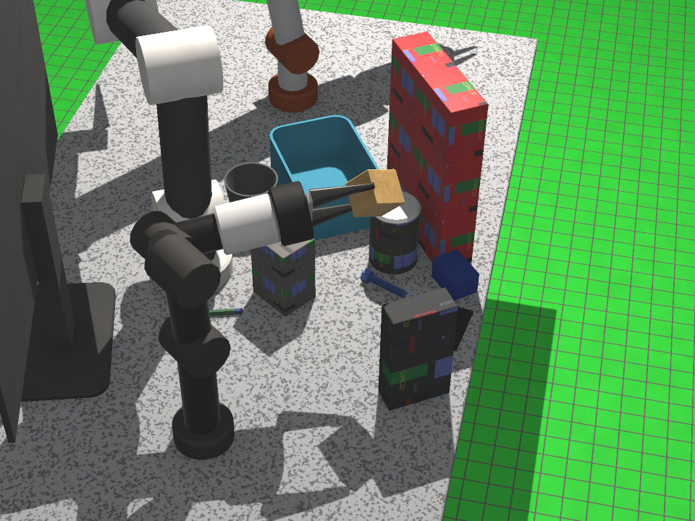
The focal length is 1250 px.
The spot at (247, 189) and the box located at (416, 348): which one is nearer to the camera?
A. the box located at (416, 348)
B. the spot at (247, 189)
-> A. the box located at (416, 348)
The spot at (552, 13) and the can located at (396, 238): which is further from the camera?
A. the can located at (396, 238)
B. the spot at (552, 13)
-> B. the spot at (552, 13)
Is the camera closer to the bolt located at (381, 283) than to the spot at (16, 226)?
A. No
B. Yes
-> A. No
